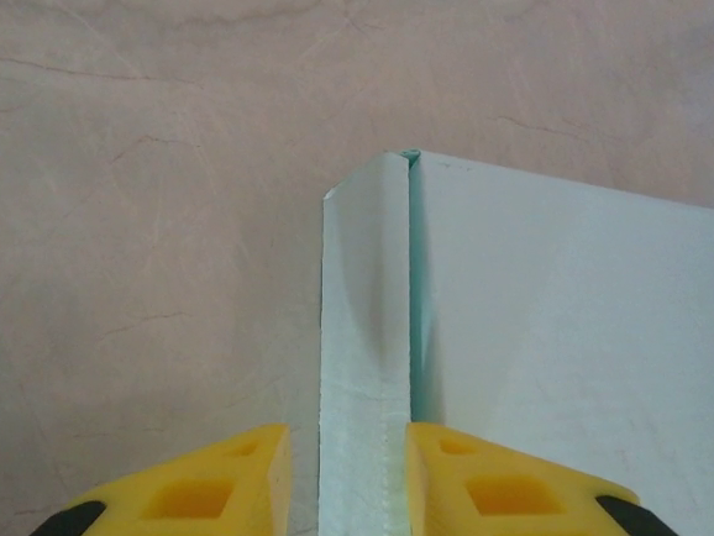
pixel (x=24, y=73) z distance from camera (metres) = 0.098
d(pixel (x=337, y=390), pixel (x=251, y=457)) (metres) = 0.045
pixel (x=136, y=167) camera distance (metres) = 0.109
